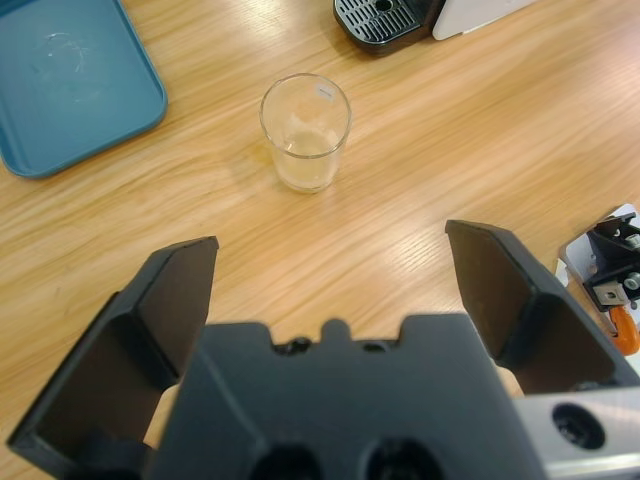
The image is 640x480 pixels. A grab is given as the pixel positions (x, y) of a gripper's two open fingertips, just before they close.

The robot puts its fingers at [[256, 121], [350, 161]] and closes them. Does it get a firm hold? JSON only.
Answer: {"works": true}

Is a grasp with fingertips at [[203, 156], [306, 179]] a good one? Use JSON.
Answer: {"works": false, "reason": "finger_hits_object"}

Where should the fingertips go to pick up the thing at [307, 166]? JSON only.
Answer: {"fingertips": [[255, 122], [356, 129]]}

